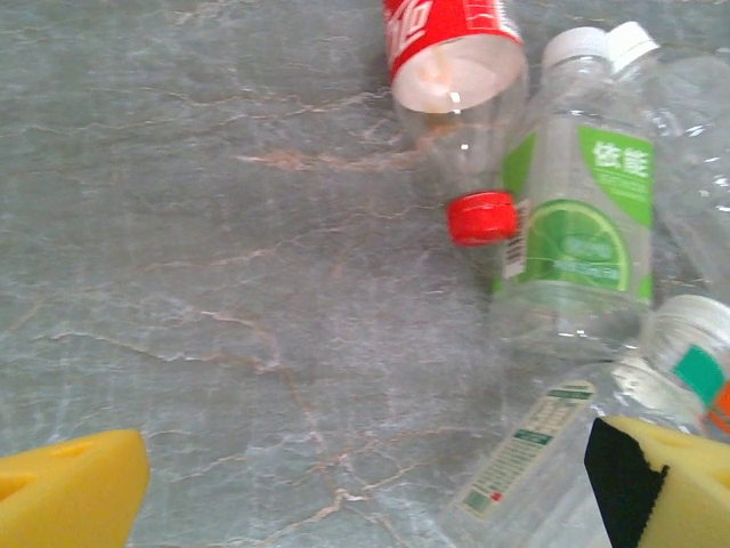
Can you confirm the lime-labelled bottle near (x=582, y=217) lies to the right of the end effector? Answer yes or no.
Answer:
Yes.
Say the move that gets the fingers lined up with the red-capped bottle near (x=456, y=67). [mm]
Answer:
39 mm to the right and 68 mm up.
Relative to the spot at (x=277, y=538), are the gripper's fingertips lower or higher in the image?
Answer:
Higher.
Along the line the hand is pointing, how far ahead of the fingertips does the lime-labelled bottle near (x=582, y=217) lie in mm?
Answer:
About 108 mm.
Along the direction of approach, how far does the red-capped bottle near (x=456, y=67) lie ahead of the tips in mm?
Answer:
About 149 mm.
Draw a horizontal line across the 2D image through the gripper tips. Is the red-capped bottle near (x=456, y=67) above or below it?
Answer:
Above.
